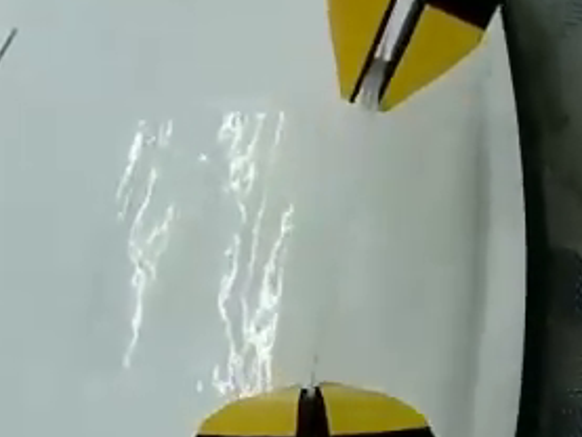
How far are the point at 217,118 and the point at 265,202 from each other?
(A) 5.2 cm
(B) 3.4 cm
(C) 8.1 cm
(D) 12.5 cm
(C) 8.1 cm
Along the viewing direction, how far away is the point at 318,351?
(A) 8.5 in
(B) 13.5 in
(A) 8.5 in
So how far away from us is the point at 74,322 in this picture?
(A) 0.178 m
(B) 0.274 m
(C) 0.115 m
(B) 0.274 m
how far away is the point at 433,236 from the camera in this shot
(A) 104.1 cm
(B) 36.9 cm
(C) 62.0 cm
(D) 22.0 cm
(D) 22.0 cm
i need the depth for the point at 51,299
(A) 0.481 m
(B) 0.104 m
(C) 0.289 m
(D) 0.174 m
(C) 0.289 m
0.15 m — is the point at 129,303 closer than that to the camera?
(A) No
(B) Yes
(A) No
